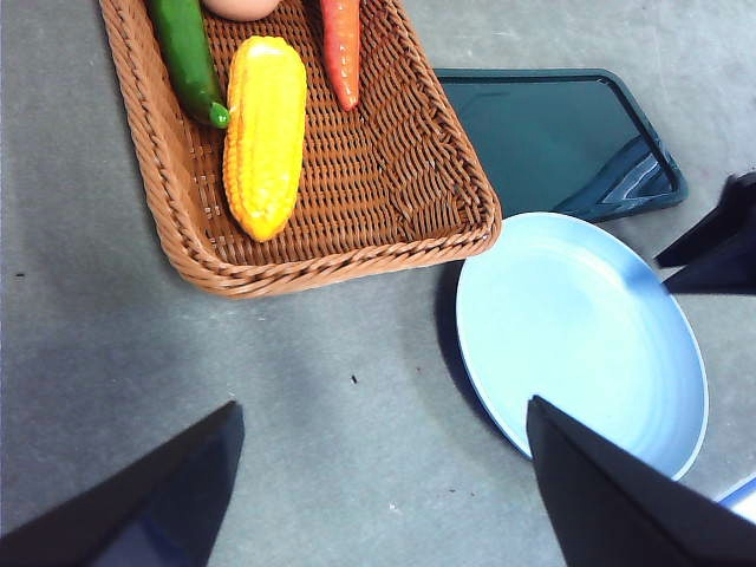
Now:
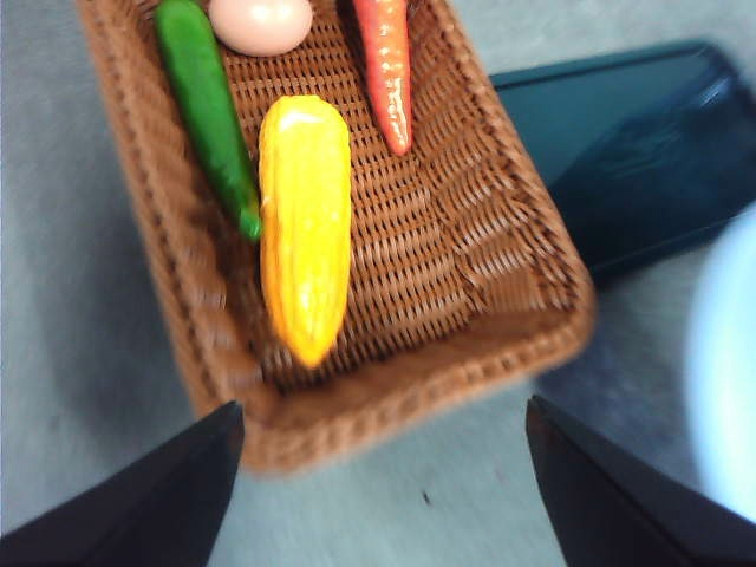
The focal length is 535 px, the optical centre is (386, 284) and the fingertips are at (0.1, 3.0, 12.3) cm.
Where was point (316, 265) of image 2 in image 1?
[273, 158]
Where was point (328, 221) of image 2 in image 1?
[285, 128]
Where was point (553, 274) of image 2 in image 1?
[469, 198]
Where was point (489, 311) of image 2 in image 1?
[416, 235]
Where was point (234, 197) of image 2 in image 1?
[205, 103]
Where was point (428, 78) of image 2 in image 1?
[374, 52]
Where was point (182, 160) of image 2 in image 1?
[161, 79]
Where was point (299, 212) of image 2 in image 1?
[261, 115]
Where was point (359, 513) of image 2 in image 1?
[293, 384]
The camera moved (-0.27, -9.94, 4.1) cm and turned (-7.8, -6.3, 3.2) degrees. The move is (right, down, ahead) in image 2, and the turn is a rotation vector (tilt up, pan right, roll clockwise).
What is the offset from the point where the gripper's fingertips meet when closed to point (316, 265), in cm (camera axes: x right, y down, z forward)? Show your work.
In image 1: (273, 158)
Lens distortion: small
With the camera's turn undone = (273, 158) rotated by (7.8, 6.3, -3.2) degrees = (321, 86)
Parallax in y = 86 - 265 = -179 px
Pixels from centre = 86 - 284 = -198 px
Depth = (focal length * move down - pixels from centre * move ahead) / parallax = (535 * (-9.94) - (-198) * 4.1) / (-179) = (-5317.9 - (-811.8)) / (-179) = -4506.1 / (-179) = 25.2 cm
Right of the camera = (x - centre x) * depth / focal length = (316 - 386) * 25.2 / 535 = -3.3 cm
Down from the camera = (y - centre y) * depth / focal length = (265 - 284) * 25.2 / 535 = -0.9 cm
Offset = (right, down, depth) - fingertips = (-3.3, -0.9, 25.2) - (0.1, 3.0, 12.3) = (-3.4, -3.9, 12.9) cm
Is that point where the fingertips would close? no
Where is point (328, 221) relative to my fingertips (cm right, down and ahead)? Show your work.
In image 1: (285, 128)
Lens distortion: small
With the camera's turn undone = (285, 128) rotated by (7.8, 6.3, -3.2) degrees = (331, 53)
Parallax in y = 53 - 221 = -168 px
Pixels from centre = 53 - 284 = -231 px
Depth = (focal length * move down - pixels from centre * move ahead) / parallax = (535 * (-9.94) - (-231) * 4.1) / (-168) = (-5317.9 - (-947.1)) / (-168) = -4370.8 / (-168) = 26.0 cm
Right of the camera = (x - centre x) * depth / focal length = (328 - 386) * 26.0 / 535 = -2.8 cm
Down from the camera = (y - centre y) * depth / focal length = (221 - 284) * 26.0 / 535 = -3.1 cm
Offset = (right, down, depth) - fingertips = (-2.8, -3.1, 26.0) - (0.1, 3.0, 12.3) = (-2.9, -6.1, 13.7) cm
Is that point where the fingertips would close? no
